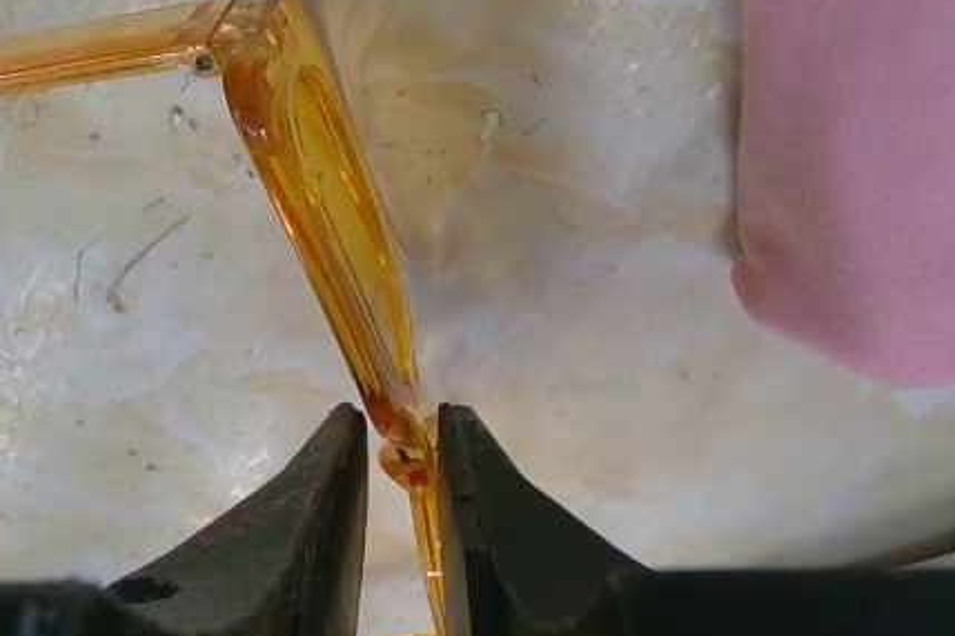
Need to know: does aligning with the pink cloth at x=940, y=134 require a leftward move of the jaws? nope
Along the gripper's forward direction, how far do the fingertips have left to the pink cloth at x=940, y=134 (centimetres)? 0.9 centimetres in the pointing direction.
